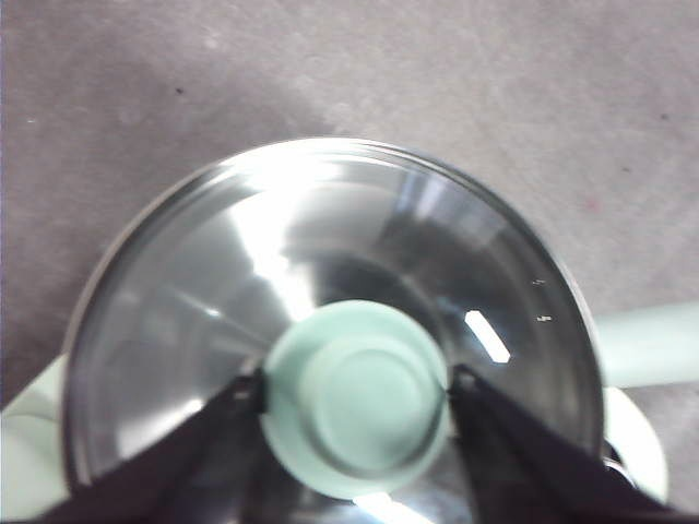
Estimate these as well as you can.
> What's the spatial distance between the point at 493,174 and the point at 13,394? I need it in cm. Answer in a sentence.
The distance of the point at 493,174 from the point at 13,394 is about 30.6 cm.
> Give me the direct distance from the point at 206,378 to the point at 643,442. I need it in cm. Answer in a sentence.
The distance from the point at 206,378 to the point at 643,442 is 21.7 cm.
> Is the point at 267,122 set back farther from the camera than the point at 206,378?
Yes
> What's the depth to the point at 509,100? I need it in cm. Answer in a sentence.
Seen from the camera, the point at 509,100 lies at a depth of 33.4 cm.
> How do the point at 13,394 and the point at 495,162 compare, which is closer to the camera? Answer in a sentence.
Between the point at 13,394 and the point at 495,162, the one that comes first in depth is the point at 13,394.
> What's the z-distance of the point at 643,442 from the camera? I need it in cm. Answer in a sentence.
From where the picture was taken, the point at 643,442 is about 24.5 cm away.
